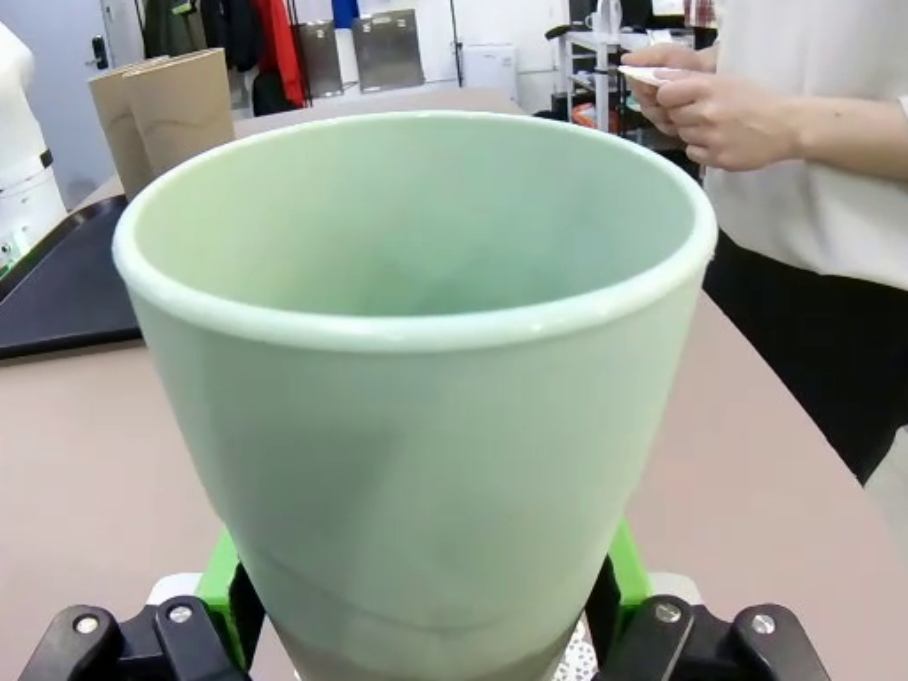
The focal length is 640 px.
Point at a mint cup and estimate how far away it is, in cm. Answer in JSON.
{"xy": [369, 369], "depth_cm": 5.9}
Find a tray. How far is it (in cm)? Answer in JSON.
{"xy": [62, 298], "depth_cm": 47.8}
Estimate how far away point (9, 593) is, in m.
0.22
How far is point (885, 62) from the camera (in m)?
0.38
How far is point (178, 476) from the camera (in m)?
0.28
